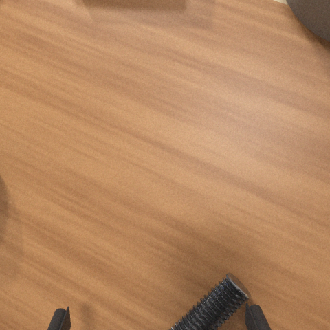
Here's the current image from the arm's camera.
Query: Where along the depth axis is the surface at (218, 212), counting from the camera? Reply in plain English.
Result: The depth of the surface at (218, 212) is 19.2cm.
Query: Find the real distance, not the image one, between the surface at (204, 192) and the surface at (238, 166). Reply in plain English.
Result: The vector from the surface at (204, 192) to the surface at (238, 166) has a length of 2.2cm.
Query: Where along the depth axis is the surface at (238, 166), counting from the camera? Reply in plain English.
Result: The picture puts the surface at (238, 166) at a depth of 19.1cm.
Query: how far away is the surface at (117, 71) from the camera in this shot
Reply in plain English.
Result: From where the picture was taken, the surface at (117, 71) is about 20.5cm away.
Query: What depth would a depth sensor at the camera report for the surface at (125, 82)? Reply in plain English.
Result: The z-distance from the camera to the surface at (125, 82) is 20.4cm.
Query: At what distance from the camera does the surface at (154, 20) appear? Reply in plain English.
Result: The surface at (154, 20) is at a depth of 20.2cm.
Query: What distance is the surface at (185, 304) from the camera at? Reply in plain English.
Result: The distance between the lens and the surface at (185, 304) is 19.3cm.
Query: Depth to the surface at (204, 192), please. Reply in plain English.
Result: Along the camera's viewing axis, the surface at (204, 192) is 19.3cm out.
